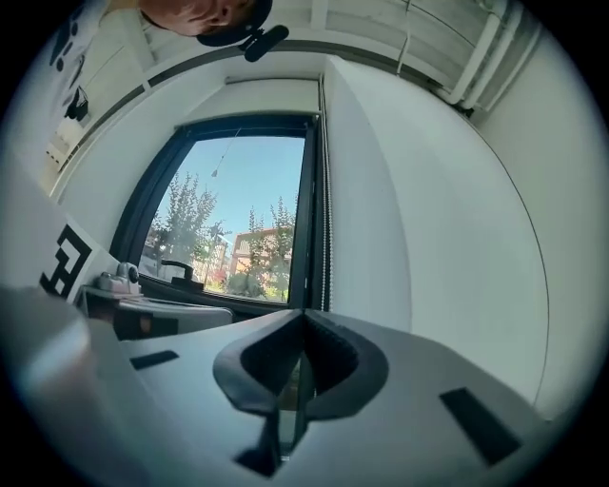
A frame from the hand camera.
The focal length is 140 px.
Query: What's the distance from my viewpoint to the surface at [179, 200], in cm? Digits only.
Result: 44.4
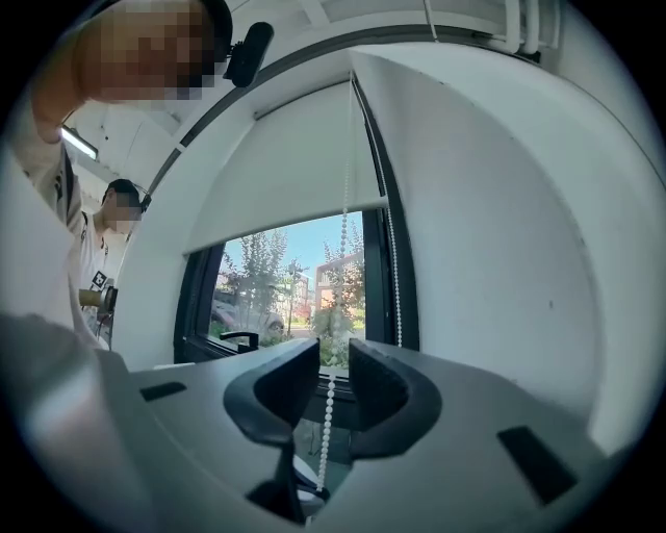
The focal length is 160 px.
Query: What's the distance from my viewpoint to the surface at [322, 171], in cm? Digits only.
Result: 34.4
